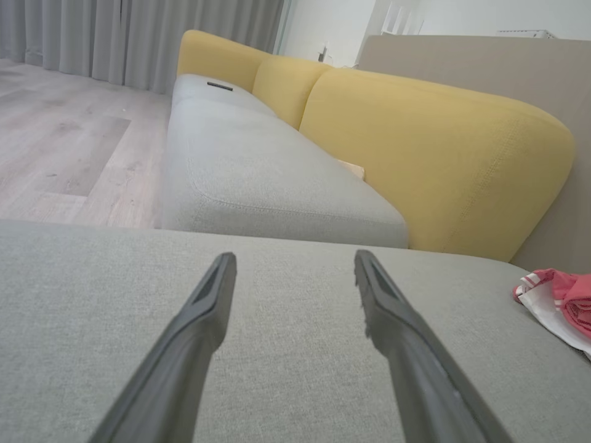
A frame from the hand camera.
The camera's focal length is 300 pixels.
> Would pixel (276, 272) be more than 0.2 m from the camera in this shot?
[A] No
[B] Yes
[B] Yes
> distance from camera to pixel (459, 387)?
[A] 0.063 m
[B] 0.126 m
[A] 0.063 m
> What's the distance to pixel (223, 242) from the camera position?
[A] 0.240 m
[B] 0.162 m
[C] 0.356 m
[C] 0.356 m
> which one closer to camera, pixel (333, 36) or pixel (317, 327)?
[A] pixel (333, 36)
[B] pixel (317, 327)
[B] pixel (317, 327)
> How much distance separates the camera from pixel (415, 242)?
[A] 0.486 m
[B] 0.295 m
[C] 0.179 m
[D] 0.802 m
[D] 0.802 m
